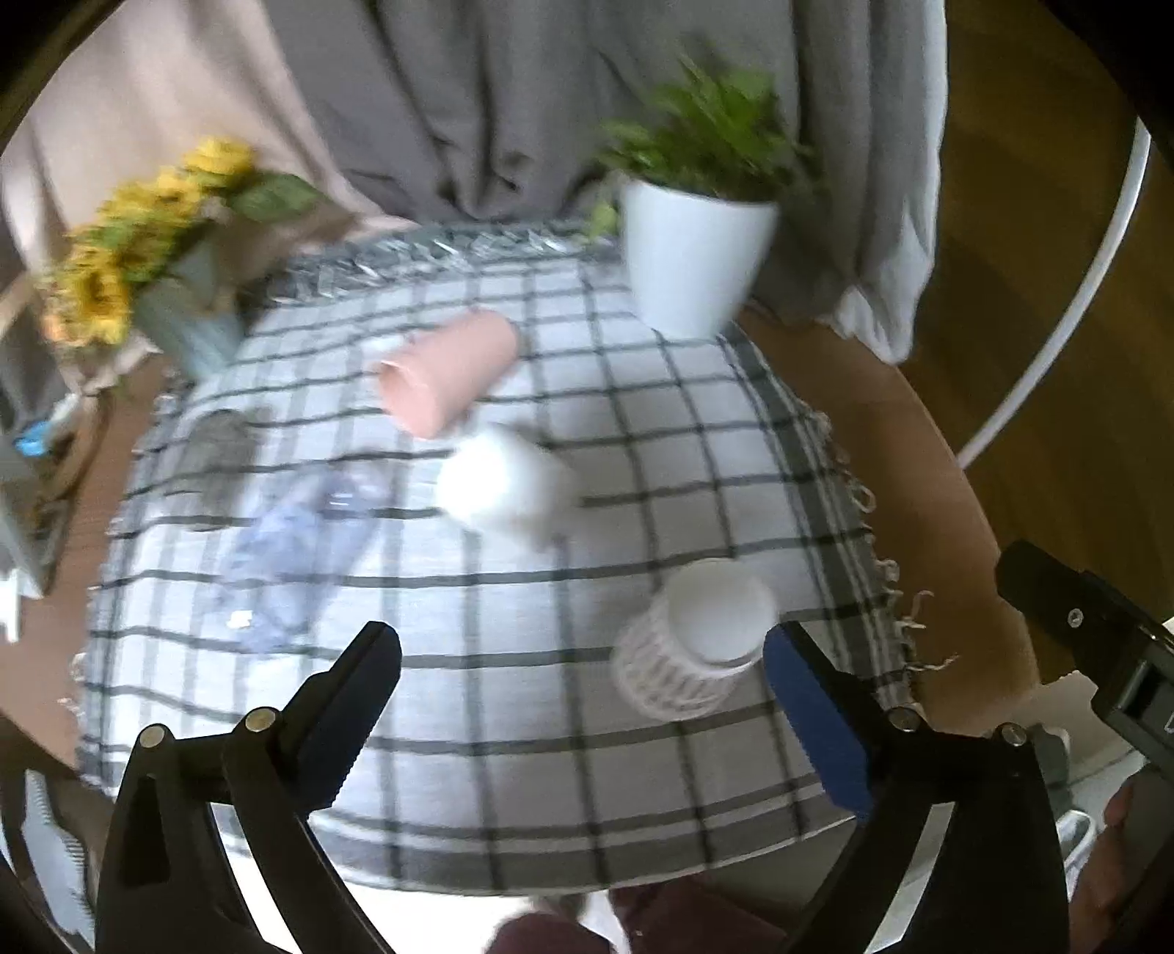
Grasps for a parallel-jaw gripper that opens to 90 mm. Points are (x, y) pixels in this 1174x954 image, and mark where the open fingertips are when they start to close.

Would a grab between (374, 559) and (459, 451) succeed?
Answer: No

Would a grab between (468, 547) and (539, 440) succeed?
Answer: Yes

